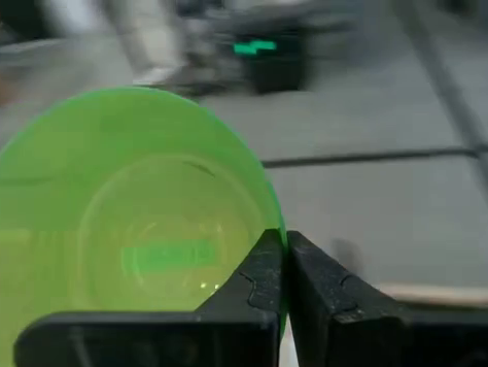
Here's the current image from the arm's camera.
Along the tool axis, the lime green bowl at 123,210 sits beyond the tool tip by 0.046 meters.
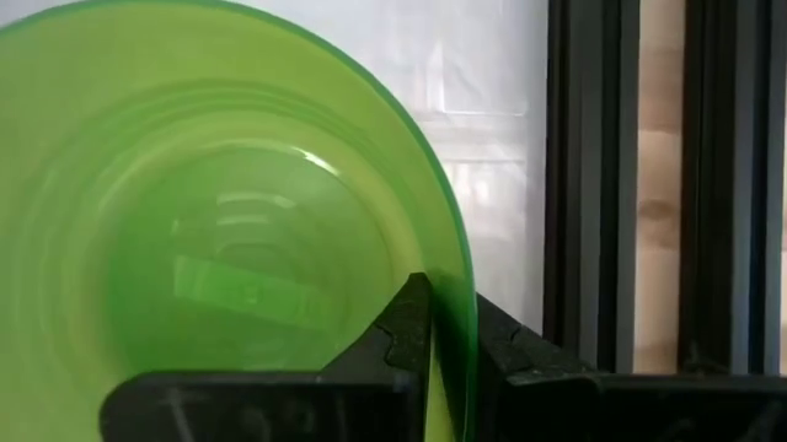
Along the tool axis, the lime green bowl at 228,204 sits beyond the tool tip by 0.027 meters.
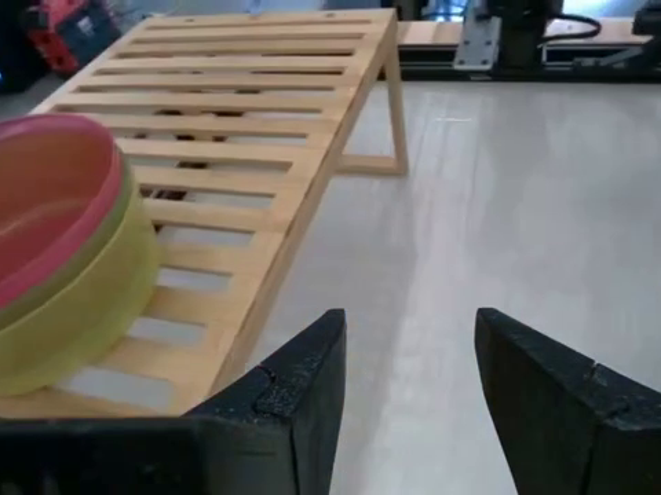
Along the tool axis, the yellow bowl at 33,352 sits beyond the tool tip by 0.043 meters.
